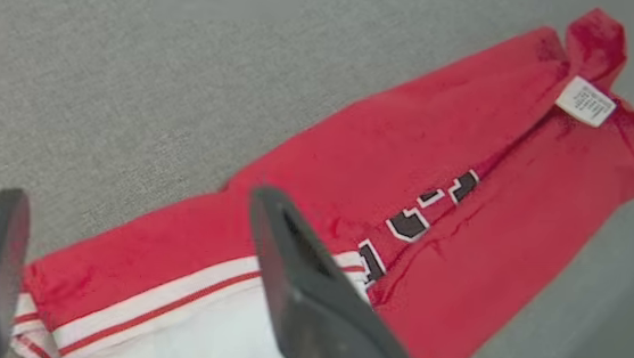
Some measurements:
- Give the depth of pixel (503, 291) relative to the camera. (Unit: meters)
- ~0.372 m
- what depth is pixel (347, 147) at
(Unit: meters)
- ~0.351 m
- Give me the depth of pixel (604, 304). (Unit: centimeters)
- ~42.2 cm
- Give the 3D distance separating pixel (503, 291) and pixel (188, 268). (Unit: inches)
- ~7.5 in
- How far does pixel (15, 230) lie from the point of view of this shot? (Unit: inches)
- ~3.4 in
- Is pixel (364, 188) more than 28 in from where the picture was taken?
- No
